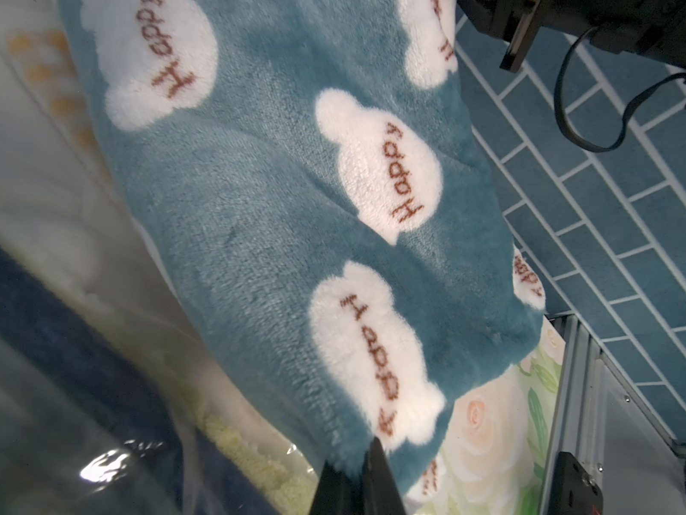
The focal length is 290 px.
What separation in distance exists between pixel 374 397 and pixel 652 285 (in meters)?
0.482

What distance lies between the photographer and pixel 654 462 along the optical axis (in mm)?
401

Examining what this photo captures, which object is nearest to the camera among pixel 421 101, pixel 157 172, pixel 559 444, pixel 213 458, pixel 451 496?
pixel 157 172

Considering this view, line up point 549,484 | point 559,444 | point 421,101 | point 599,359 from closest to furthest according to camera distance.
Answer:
point 421,101, point 549,484, point 559,444, point 599,359

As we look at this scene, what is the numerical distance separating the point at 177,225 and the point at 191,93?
0.057 m

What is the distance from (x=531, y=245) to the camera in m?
0.422

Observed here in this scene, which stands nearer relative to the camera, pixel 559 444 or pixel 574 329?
pixel 559 444

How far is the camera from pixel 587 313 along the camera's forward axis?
42.5cm

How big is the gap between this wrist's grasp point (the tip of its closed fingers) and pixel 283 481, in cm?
11.7

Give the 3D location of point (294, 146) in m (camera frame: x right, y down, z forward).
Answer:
(-0.023, -0.049, 0.142)

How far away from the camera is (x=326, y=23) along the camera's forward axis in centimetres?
16.0

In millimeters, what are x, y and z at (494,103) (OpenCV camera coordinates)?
(190, -179, 360)

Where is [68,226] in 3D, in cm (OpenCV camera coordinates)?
(-16.0, -1.7, 17.7)

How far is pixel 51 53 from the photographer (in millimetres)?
206

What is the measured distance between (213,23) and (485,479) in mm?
367

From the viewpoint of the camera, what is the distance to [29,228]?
16.9 centimetres

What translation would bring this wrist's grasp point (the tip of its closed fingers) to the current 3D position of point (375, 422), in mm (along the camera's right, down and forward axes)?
(5, -11, -13)

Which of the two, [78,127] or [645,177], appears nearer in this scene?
[78,127]

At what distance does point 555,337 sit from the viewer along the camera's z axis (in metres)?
0.396

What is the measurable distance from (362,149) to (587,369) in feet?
1.573

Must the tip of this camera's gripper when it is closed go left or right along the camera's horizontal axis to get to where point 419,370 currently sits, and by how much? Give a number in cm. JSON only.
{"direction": "right", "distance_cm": 2.5}

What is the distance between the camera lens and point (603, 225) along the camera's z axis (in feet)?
1.162

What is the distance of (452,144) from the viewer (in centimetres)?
18.7

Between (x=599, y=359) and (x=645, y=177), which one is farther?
(x=599, y=359)

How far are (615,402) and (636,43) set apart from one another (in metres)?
0.474

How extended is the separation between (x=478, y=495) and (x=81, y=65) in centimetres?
37.7

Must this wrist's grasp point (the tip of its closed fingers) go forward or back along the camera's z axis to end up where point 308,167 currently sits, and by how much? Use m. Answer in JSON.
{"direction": "forward", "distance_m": 0.050}
